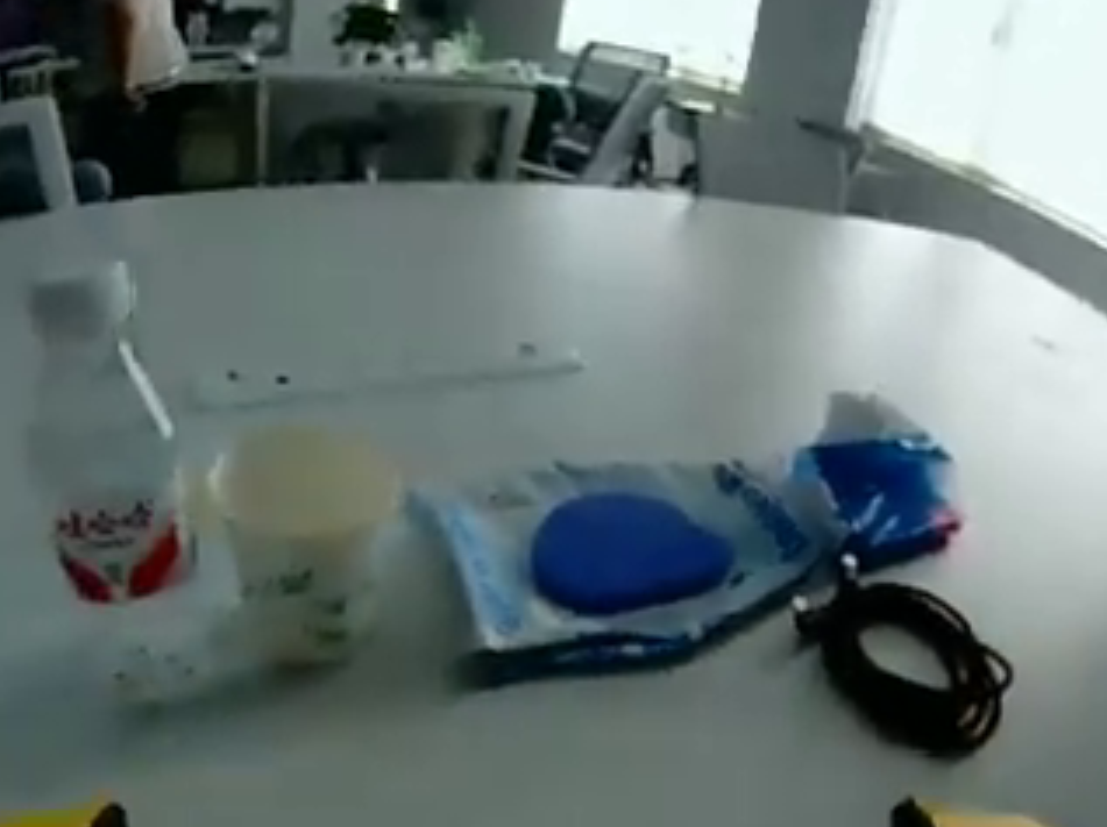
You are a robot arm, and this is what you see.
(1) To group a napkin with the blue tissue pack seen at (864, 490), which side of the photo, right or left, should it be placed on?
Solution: Right.
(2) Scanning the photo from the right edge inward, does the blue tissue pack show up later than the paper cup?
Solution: No.
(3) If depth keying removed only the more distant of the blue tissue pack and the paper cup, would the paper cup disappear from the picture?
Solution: No.
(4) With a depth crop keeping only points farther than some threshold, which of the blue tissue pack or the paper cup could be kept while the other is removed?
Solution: The blue tissue pack.
